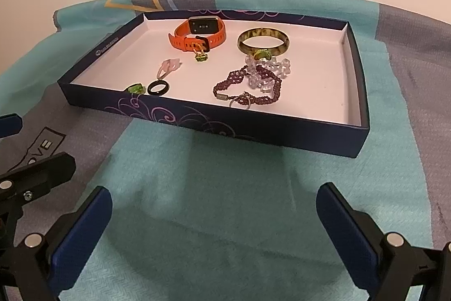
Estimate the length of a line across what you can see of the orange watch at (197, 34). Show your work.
Physical size: about 7.1 cm
Edges: (168, 38), (225, 32)
Size in the image = sqrt((225 - 168)^2 + (38 - 32)^2) = 57 px
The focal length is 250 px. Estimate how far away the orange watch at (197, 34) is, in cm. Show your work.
Distance = focal length * physical size / size in the image = 250 * 7.1 / 57 = 31.1 cm
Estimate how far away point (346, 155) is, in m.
0.163
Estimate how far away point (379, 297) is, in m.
0.041
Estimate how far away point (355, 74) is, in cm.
20.7
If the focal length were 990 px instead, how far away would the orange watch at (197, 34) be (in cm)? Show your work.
Distance = focal length * physical size / size in the image = 990 * 7.1 / 57 = 123.3 cm
